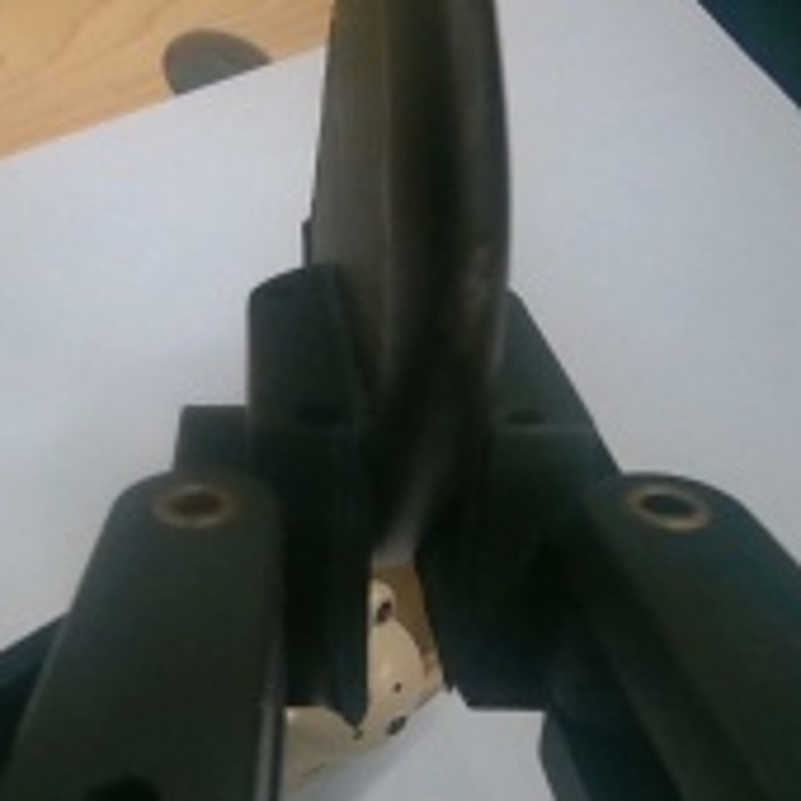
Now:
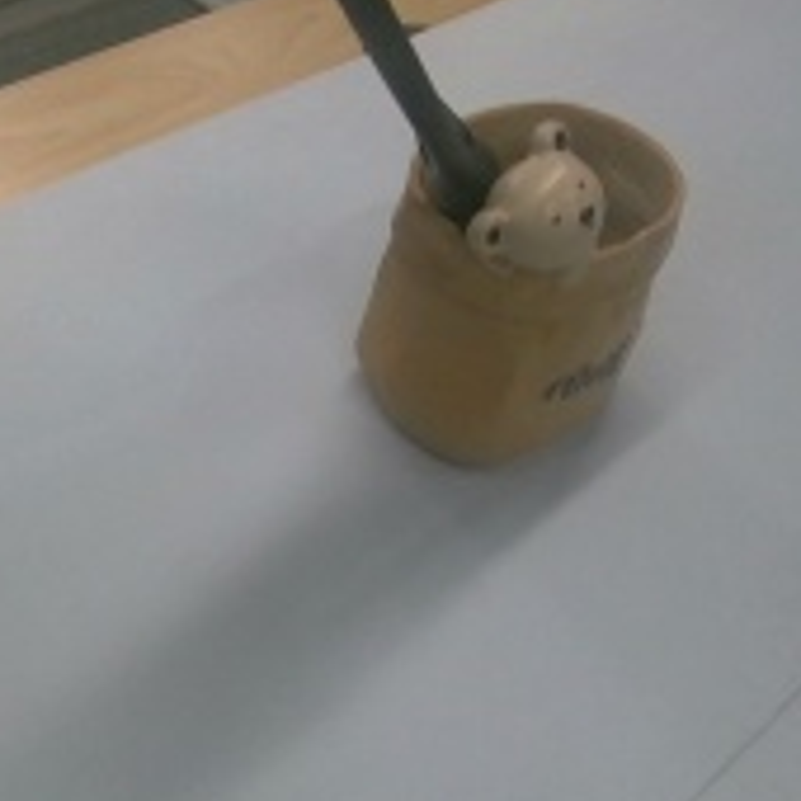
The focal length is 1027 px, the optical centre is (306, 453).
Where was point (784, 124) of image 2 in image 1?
[618, 288]
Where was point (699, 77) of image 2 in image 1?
[541, 203]
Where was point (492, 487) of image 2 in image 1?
out of view
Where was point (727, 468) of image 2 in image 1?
[489, 795]
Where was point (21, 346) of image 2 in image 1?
out of view
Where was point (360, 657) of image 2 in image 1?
out of view
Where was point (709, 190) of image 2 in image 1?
hidden
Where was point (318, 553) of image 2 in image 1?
out of view
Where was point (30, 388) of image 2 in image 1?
out of view
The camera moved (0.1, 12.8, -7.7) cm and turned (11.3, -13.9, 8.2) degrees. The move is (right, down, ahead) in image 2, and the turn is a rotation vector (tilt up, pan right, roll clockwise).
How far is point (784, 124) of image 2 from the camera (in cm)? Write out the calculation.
Match in image 1: (618, 288)
Lens distortion: small
Without the rotation = (618, 288) rotated by (-11.3, 13.9, -8.2) degrees = (894, 420)
Parallax in y = 420 - 124 = 296 px
Pixels from centre = 420 - 453 = -33 px
Depth = (focal length × move down - pixels from centre × move ahead) / parallax = (1027 × 12.8 - (-33) × (-7.7)) / 296 = (13145.6 - 254.1) / 296 = 12891.5 / 296 = 43.6 cm
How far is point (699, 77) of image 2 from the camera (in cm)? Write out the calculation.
Match in image 1: (541, 203)
Lens distortion: small
Without the rotation = (541, 203) rotated by (-11.3, 13.9, -8.2) degrees = (784, 348)
Parallax in y = 348 - 77 = 271 px
Pixels from centre = 348 - 453 = -105 px
Depth = (focal length × move down - pixels from centre × move ahead) / parallax = (1027 × 12.8 - (-105) × (-7.7)) / 271 = (13145.6 - 808.5) / 271 = 12337.1 / 271 = 45.5 cm
